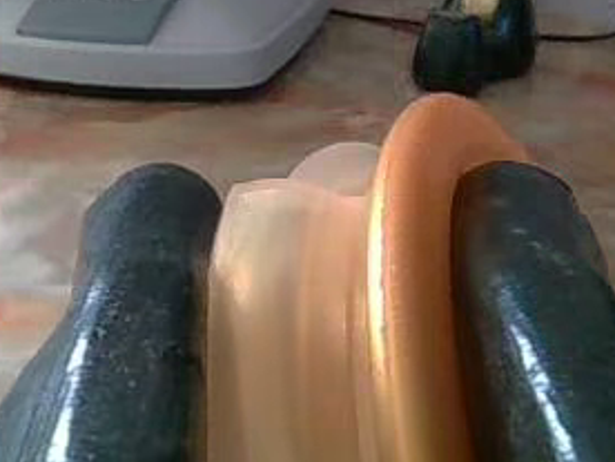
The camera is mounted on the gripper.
Question: The point at column 181, row 108 is how far from the camera in cm? A rough figure will do.
Answer: 55

Question: How much distance separates the camera from the point at column 315, row 380 in cm? A rough figure will do.
Answer: 8

Question: What's the length of the vector from the point at column 315, row 380 to the point at column 181, row 108 in cm? A rough figure will do.
Answer: 49

Question: So is the point at column 500, row 94 further from the camera than 120 centimeters, would you say? Yes or no?
Answer: no

Question: Farther one, the point at column 32, row 293 or the point at column 259, row 204?
Answer: point at column 32, row 293

Question: Farther one, the point at column 134, row 41 or the point at column 457, row 391?
Answer: point at column 134, row 41

Question: How far apart, point to point, are the point at column 457, row 391 and the point at column 500, row 94 in cm? A rough figure will do.
Answer: 52

